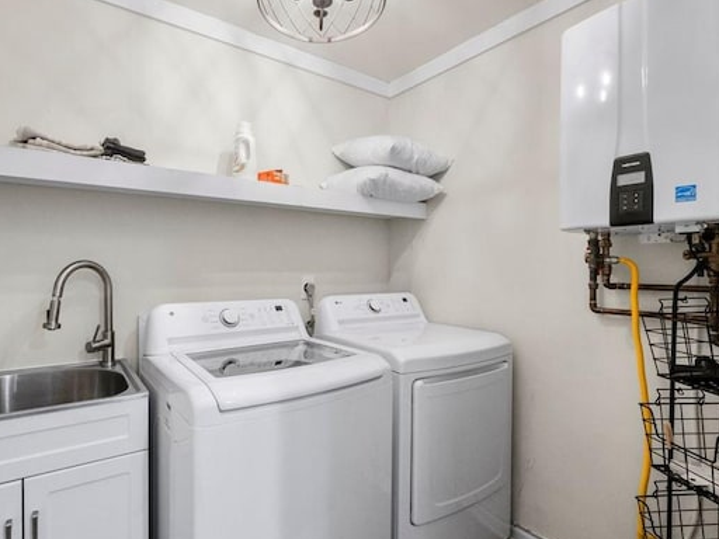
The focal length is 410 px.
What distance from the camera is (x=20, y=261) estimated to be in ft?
4.68

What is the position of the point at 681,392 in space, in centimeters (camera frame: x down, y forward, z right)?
(43, 151, 111)

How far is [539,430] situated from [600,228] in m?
0.98

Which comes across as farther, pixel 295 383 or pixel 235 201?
pixel 235 201

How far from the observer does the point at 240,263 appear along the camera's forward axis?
2.01m

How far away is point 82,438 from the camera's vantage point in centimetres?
113

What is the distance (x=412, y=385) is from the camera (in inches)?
60.6

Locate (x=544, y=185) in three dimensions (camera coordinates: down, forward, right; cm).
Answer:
(-37, 192, 82)

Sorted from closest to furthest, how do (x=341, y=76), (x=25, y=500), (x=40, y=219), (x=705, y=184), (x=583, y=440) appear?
(x=25, y=500)
(x=705, y=184)
(x=40, y=219)
(x=583, y=440)
(x=341, y=76)

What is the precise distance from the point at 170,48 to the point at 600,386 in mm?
2363

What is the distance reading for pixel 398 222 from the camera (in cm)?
263

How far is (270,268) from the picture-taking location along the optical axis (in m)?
2.12

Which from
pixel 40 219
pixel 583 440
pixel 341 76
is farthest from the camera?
pixel 341 76

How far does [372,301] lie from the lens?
2208 millimetres

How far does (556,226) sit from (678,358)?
0.66 meters

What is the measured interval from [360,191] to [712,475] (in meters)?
1.65

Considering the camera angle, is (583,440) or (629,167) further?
(583,440)

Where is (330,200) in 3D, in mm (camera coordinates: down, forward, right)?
(-344, 2026, -153)

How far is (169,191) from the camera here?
1.56 metres

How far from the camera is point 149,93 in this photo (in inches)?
69.0

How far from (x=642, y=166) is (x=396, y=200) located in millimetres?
1103

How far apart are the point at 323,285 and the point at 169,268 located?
860 mm

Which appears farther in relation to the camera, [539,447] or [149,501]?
[539,447]
